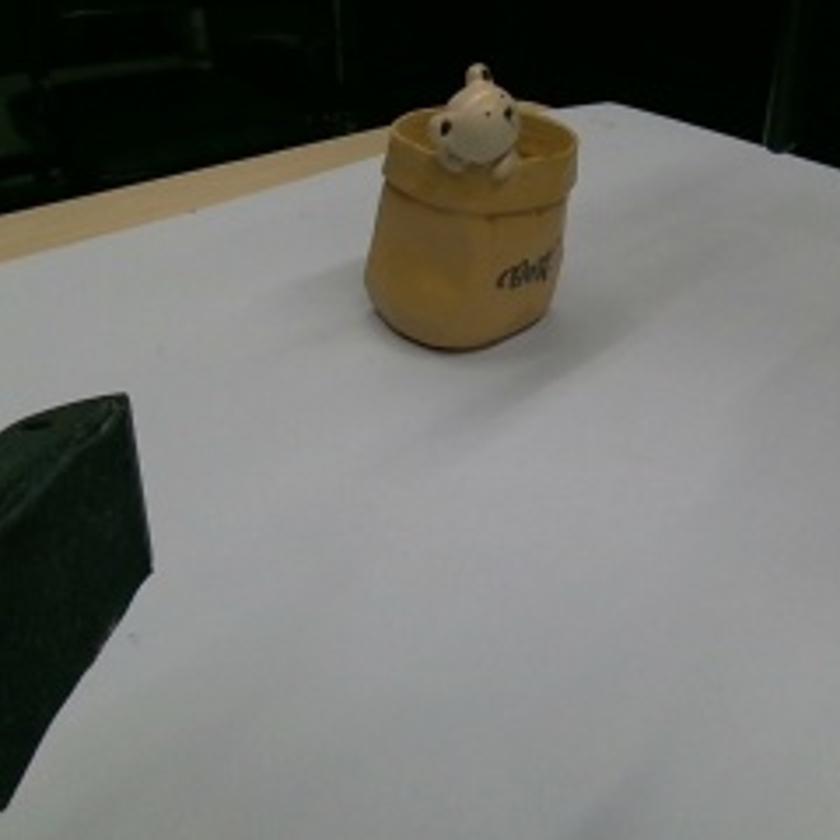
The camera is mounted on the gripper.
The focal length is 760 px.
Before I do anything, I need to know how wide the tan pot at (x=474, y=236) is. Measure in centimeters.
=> approximately 7.3 centimeters
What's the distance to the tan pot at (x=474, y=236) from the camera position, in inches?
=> approximately 11.0 inches
